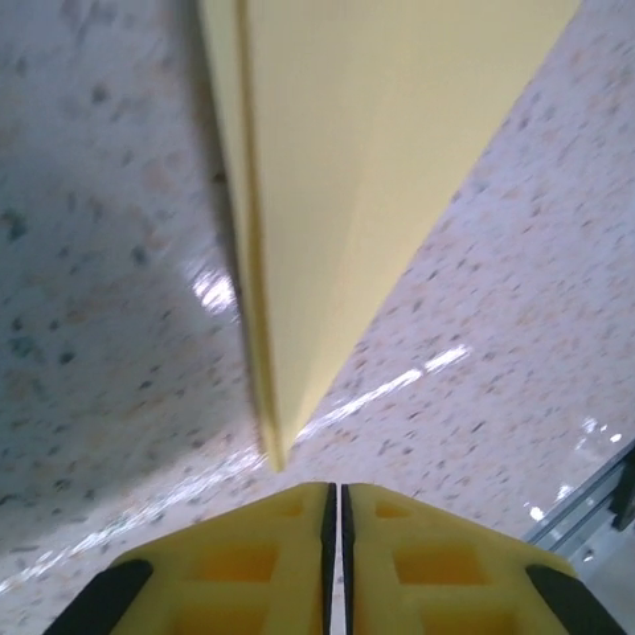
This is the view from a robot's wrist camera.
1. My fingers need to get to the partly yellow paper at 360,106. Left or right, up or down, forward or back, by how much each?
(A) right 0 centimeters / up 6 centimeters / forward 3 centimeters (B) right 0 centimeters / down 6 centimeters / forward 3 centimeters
(A)
